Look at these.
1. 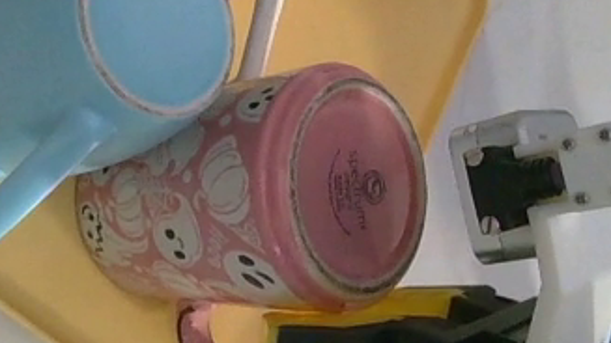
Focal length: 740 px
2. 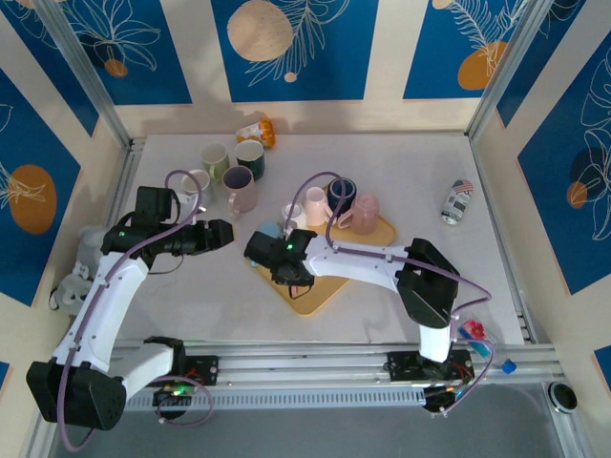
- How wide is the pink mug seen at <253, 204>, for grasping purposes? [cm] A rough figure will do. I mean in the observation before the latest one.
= 7
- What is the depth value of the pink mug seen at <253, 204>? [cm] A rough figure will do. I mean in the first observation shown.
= 22
